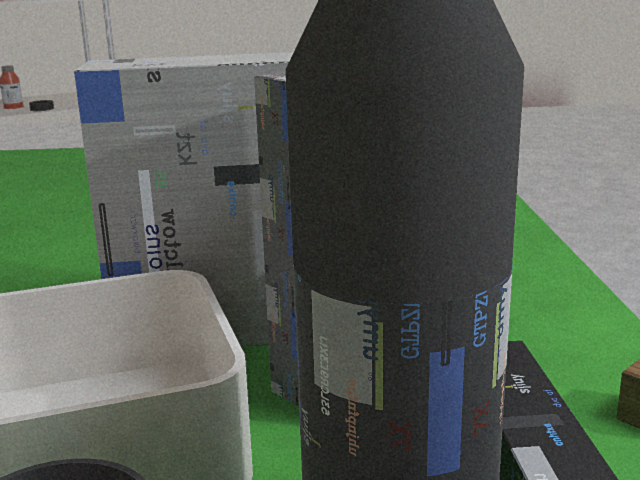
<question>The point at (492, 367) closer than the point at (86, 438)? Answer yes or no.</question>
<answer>Yes</answer>
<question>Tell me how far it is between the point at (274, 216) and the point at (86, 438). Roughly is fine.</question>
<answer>approx 17 centimetres</answer>
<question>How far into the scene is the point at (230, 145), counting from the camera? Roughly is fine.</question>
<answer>53 centimetres, roughly.</answer>
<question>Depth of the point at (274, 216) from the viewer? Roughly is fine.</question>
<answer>Maybe 47 centimetres.</answer>
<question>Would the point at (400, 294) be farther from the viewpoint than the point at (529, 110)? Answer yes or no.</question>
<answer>No</answer>
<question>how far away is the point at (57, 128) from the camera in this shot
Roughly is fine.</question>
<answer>It's about 454 centimetres away.</answer>
